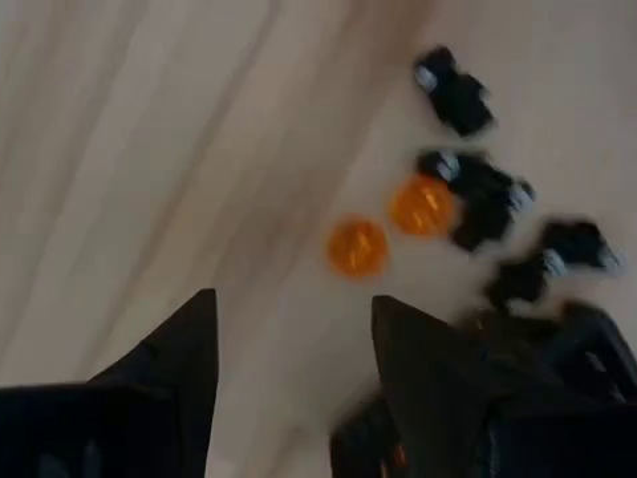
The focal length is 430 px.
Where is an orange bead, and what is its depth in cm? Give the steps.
Location: (358, 250)
Opposite edges: (328, 247), (388, 247)
Apparent size = 388 - 328 = 60 px
True size ~ 2.3 cm
Depth = focal length * true size / apparent size = 430 * 2.3 / 60 = 16.5 cm
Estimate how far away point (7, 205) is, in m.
0.136
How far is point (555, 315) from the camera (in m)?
0.189
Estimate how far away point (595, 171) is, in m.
0.178
